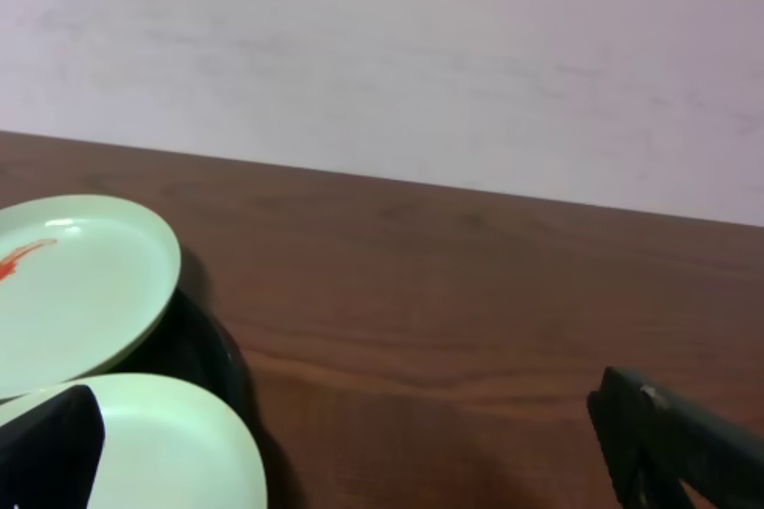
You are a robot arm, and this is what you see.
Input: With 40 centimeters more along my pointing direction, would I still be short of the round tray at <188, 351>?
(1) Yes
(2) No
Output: 2
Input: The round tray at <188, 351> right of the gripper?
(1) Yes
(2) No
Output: 2
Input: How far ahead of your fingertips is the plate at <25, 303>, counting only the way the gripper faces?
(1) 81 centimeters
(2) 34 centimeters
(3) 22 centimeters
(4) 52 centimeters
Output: 3
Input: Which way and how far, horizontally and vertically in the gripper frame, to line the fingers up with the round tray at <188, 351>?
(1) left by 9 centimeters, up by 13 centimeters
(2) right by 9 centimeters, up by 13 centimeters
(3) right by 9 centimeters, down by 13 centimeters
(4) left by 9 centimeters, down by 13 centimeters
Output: 4
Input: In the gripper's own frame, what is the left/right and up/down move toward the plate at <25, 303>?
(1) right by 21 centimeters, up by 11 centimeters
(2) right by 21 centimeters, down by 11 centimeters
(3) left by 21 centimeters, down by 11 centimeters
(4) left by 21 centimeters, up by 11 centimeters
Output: 3
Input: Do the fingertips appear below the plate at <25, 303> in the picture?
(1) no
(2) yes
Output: 2
